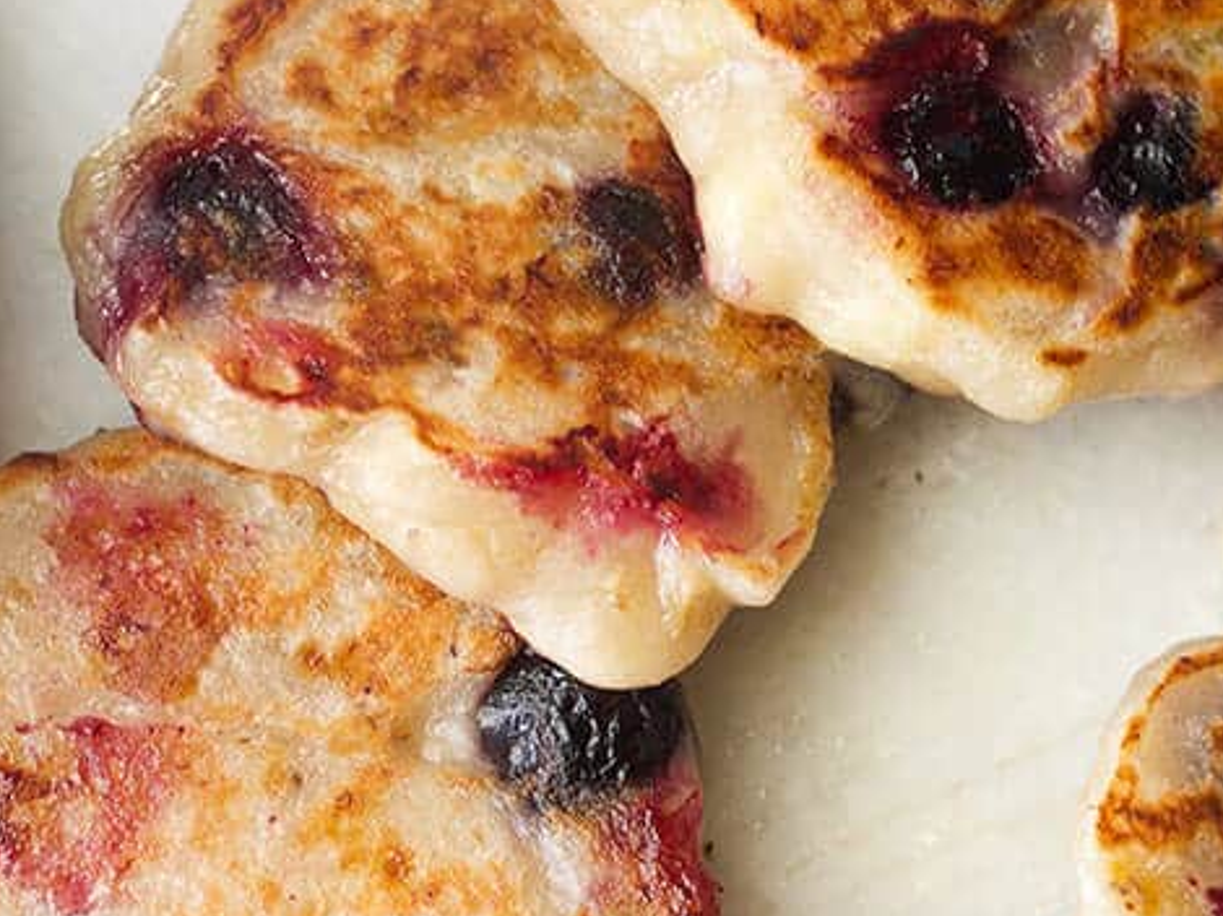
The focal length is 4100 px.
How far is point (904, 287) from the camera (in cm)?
26.3
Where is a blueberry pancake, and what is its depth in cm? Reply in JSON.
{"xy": [271, 896], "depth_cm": 26.8}
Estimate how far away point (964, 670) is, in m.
0.281
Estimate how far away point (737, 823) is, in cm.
27.9
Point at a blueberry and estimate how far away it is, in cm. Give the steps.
Position in the image: (214, 222)
Opposite edges: (115, 245), (305, 204)
Size in pixels = sqrt((305 - 115)**2 + (245 - 204)**2) = 194 px
True size ~ 1.3 cm
Depth = focal length * true size / size in pixels = 4100 * 1.3 / 194 = 27.5 cm
